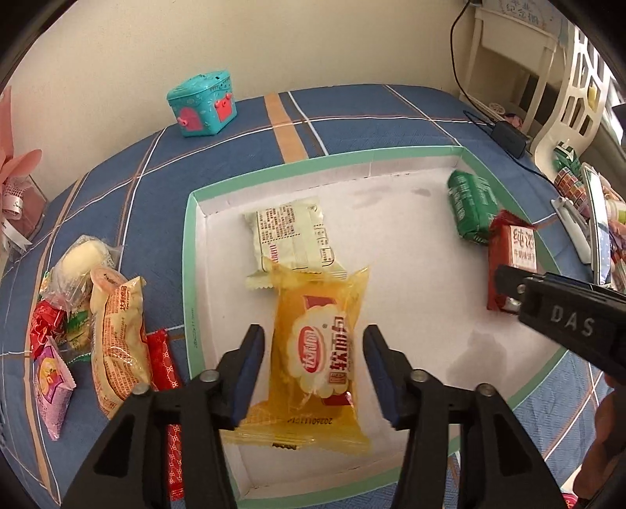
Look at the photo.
* **farther target (the yellow bread pack at (319, 352), pixel (443, 353)):** pixel (443, 353)
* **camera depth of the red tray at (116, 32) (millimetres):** no red tray visible
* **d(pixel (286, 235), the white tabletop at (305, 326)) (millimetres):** white tabletop not found
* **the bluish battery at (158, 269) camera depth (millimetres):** no bluish battery visible
* **pixel of the white tray:** (188, 251)
